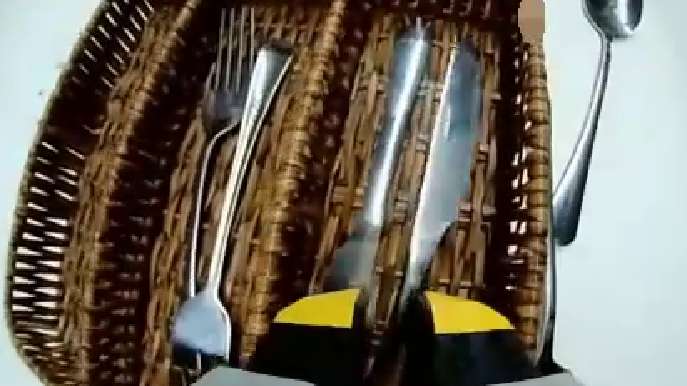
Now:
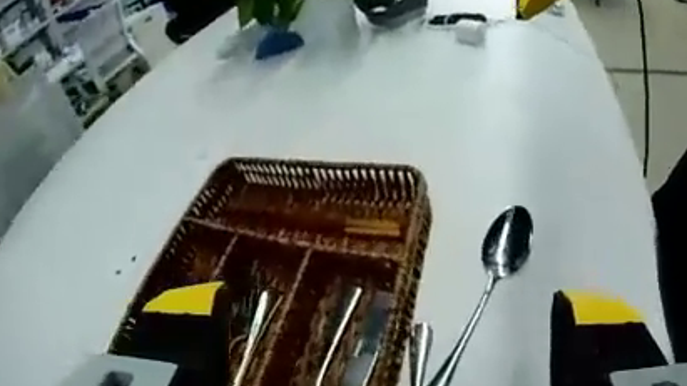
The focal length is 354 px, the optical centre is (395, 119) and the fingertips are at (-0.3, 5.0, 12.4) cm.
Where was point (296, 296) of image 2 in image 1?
[335, 30]
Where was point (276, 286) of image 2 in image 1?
[283, 39]
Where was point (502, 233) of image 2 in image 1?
out of view
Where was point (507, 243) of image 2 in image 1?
out of view
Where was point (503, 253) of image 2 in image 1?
[622, 7]
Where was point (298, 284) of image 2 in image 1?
[339, 7]
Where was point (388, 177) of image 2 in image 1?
out of view
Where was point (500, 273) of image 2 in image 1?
[622, 31]
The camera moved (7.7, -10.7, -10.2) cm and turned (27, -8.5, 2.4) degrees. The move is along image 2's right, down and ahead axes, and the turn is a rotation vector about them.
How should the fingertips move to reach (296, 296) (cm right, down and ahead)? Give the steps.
Same point in image 1: (335, 30)
Lens distortion: too large to triangulate
Depth ≈ 24.8 cm
Right of the camera ≈ -7.8 cm
Down from the camera ≈ 14.0 cm
Offset = (right, down, depth) − fingertips = (-7.8, 14.0, 24.8) − (-0.3, 5.0, 12.4) = (-7.5, 9.0, 12.4) cm
Would closing now pinch that exact spot? no
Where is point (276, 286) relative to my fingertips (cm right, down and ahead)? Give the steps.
Same point in image 1: (283, 39)
Lens distortion: too large to triangulate
Depth ≈ 29.1 cm
Right of the camera ≈ -11.1 cm
Down from the camera ≈ 15.6 cm
Offset = (right, down, depth) − fingertips = (-11.1, 15.6, 29.1) − (-0.3, 5.0, 12.4) = (-10.8, 10.6, 16.7) cm
Would closing now pinch that exact spot? no
